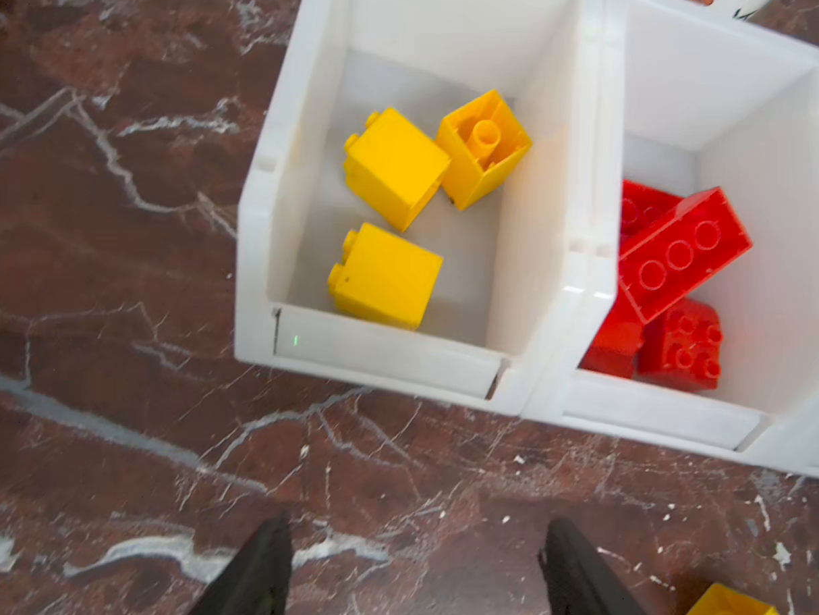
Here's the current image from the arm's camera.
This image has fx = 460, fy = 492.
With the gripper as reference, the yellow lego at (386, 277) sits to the left.
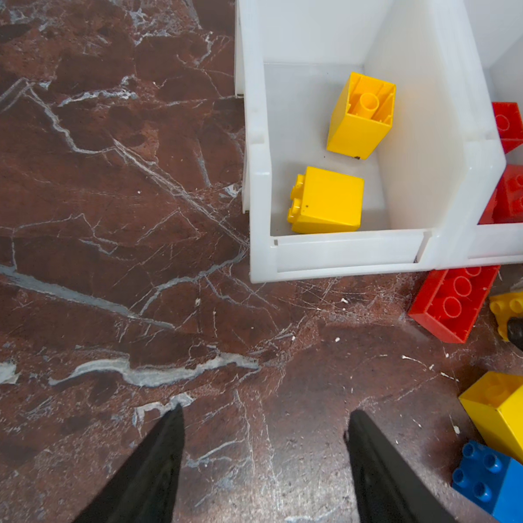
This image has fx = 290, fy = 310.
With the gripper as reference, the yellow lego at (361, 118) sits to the right.
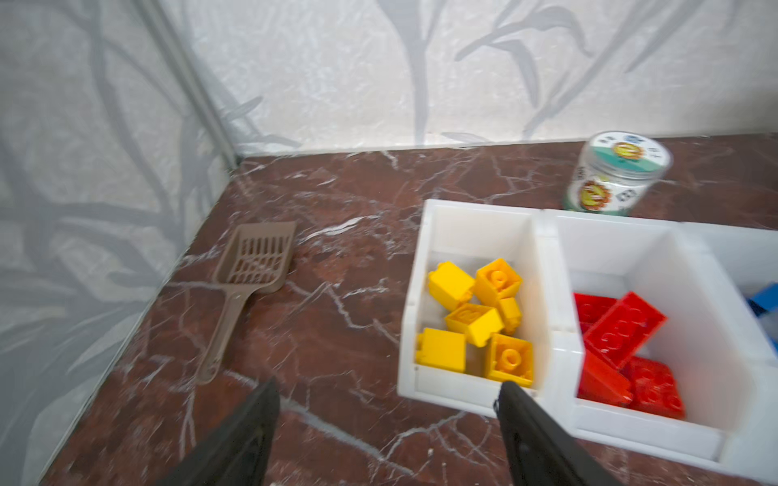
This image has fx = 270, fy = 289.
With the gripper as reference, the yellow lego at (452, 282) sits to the right.
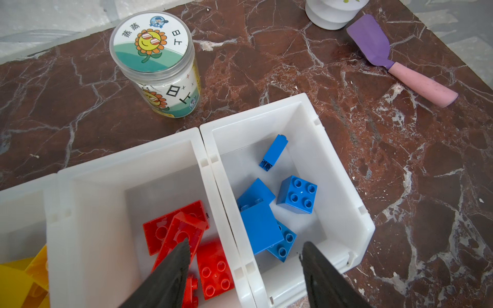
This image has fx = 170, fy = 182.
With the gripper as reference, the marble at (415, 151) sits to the right.
